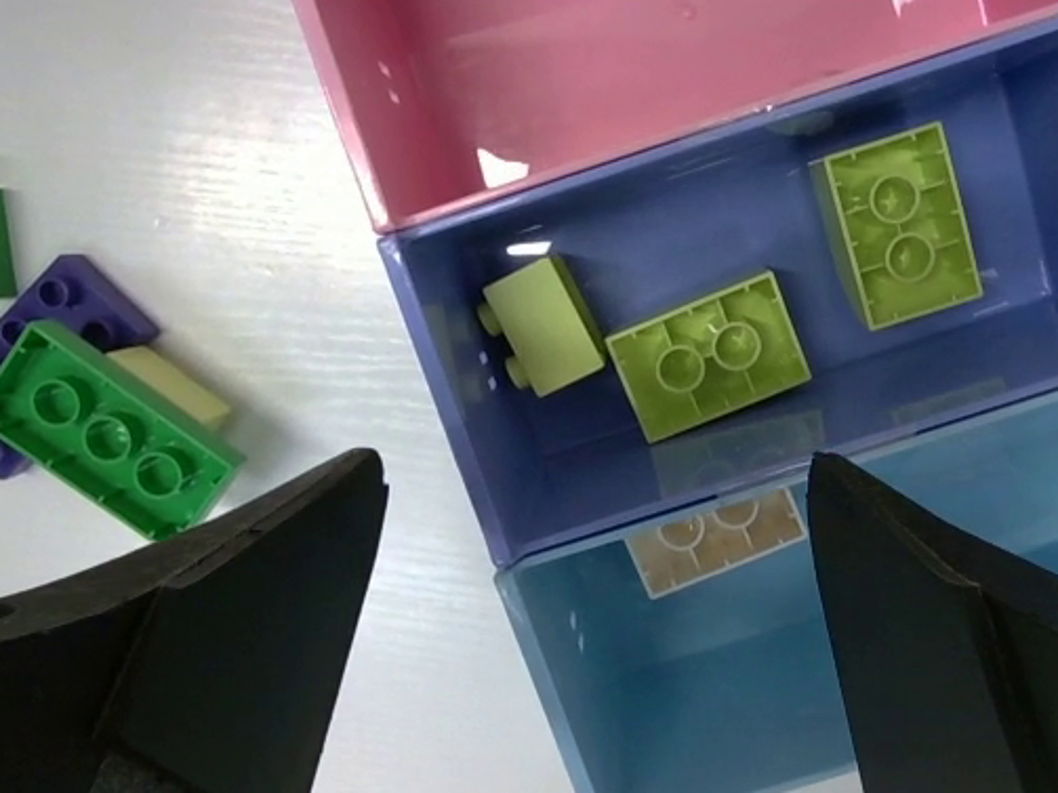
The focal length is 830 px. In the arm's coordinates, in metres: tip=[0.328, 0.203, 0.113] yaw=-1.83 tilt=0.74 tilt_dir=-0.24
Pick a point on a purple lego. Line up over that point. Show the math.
Purple lego: pixel (74, 297)
Where the gripper would land: (610, 389)
Offset right in the image ≈ -0.151 m
Offset up in the image ≈ 0.027 m
Image right, in the arm's axes = (cos(yaw), sin(yaw)) = (cos(-1.83), sin(-1.83)) = (-0.256, -0.967)
Image up, in the arm's axes = (-sin(yaw), cos(yaw)) = (0.967, -0.256)
Move = offset right × image right + offset up × image up = -0.151 × (-0.256, -0.967) + 0.027 × (0.967, -0.256) = (0.065, 0.139) m
Target = tip + move = (0.328, 0.203) + (0.065, 0.139) = (0.393, 0.342) m
Length of the move = √(0.065² + 0.139²) = 0.153 m
Lined up already (within 0.02 m)? 0.153 ≥ 0.02, so no
